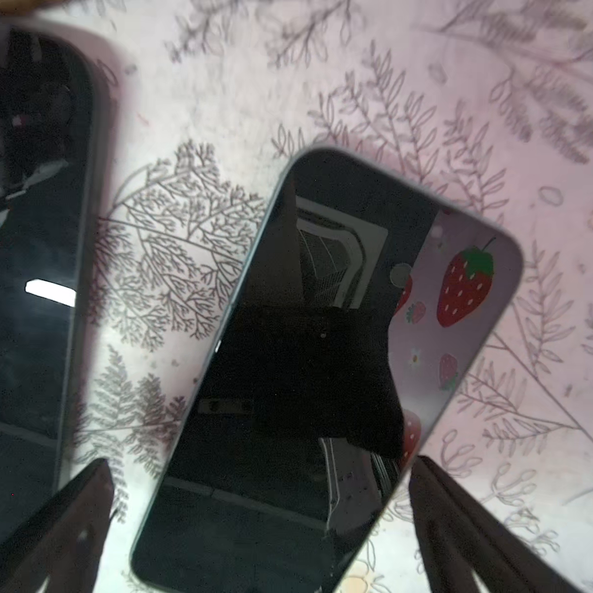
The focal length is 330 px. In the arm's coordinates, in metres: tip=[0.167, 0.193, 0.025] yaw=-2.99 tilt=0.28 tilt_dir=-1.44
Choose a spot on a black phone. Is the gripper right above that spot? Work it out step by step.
Black phone: at (380, 280)
Where the gripper would land: (256, 448)
Error right in the picture ≈ 0.035 m
Error up in the picture ≈ 0.051 m
Picture right, in the arm's axes = (cos(yaw), sin(yaw)) = (cos(-2.99), sin(-2.99)) = (-0.989, -0.151)
Picture up, in the arm's axes = (-sin(yaw), cos(yaw)) = (0.151, -0.989)
Move = error right × picture right + error up × picture up = 0.035 × (-0.989, -0.151) + 0.051 × (0.151, -0.989) = (-0.027, -0.056) m
Target = tip + move = (0.167, 0.193) + (-0.027, -0.056) = (0.140, 0.137) m
Distance to move = √((-0.027)² + (-0.056)²) = 0.062 m
Lined up (within 0.02 m)? 0.062 ≥ 0.02, so no
